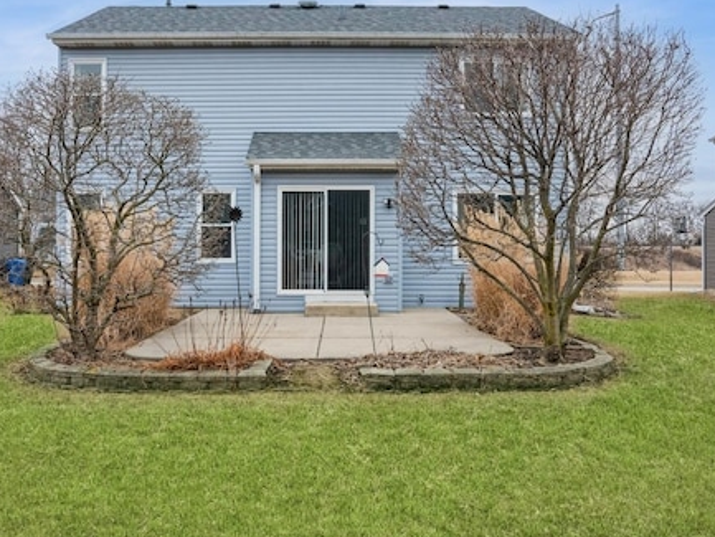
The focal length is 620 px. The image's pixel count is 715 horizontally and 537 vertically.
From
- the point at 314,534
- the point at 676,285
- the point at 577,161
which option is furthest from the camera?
the point at 676,285

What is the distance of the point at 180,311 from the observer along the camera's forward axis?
11.0 meters

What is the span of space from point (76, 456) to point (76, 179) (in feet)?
12.4

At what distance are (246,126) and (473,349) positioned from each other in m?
8.03

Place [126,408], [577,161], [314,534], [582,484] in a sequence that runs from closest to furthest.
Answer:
[314,534] < [582,484] < [126,408] < [577,161]

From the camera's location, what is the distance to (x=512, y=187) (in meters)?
7.39

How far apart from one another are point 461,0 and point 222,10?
6.74 m

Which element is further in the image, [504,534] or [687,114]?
[687,114]

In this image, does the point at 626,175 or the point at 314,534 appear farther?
the point at 626,175

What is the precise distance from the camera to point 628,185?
7.27m

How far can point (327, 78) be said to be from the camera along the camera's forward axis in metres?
13.6

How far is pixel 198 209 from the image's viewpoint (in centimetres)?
1167

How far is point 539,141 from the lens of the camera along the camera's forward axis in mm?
7095

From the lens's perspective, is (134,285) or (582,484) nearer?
(582,484)

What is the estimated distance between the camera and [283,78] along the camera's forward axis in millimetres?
13600

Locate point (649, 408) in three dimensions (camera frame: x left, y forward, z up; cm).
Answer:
(-260, 581, -125)

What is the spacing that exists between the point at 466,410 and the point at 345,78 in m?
9.79

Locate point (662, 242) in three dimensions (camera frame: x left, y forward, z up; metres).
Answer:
(-3.57, 7.59, 0.32)

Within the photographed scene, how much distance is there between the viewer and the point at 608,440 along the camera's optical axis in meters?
4.93

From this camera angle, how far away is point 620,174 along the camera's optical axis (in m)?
7.12

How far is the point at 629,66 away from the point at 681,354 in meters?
3.85

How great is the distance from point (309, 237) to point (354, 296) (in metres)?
1.47

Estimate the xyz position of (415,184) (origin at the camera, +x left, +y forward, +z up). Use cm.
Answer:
(-72, 789, 106)
